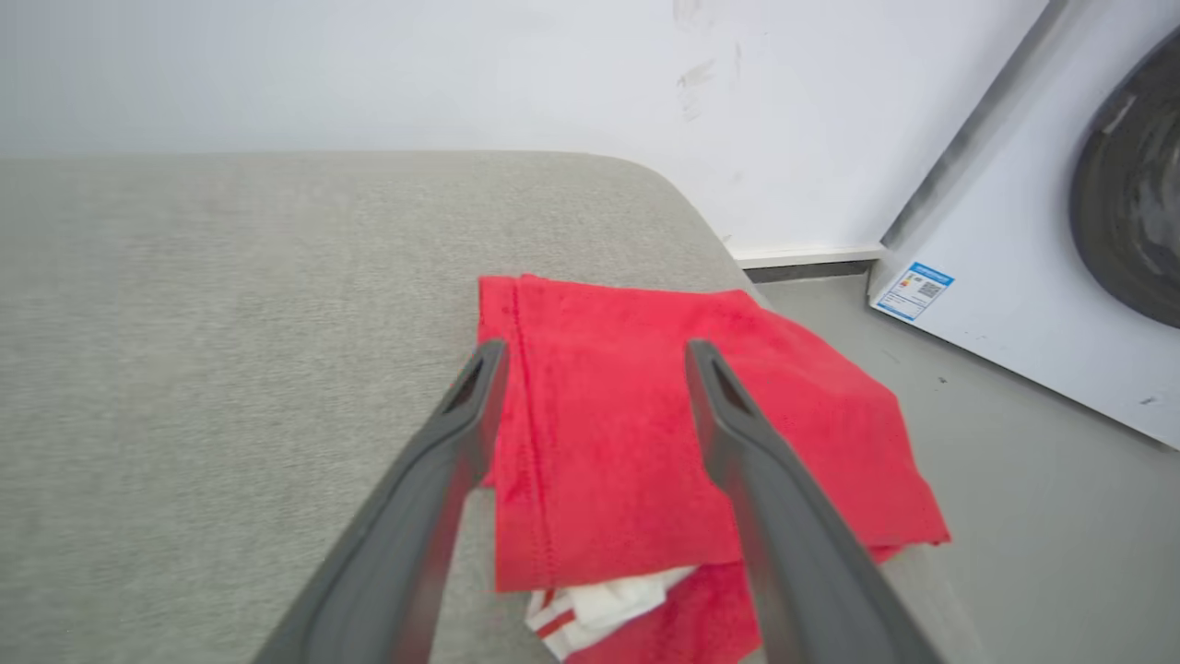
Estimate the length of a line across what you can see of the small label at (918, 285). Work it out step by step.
Real size ≈ 11.0 cm
Edge pixels: (889, 313), (935, 269)
Size in pixels = √((935 − 889)² + (313 − 269)²) = 64 px
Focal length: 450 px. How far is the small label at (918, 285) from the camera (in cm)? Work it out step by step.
Distance from the camera = focal length × real size / size in pixels = 450 × 11.0 / 64 = 77.3 cm
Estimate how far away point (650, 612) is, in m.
0.16
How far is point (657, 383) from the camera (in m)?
0.21
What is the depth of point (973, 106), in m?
0.69
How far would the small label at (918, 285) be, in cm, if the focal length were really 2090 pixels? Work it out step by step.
Distance from the camera = focal length × real size / size in pixels = 2090 × 11.0 / 64 = 359.2 cm
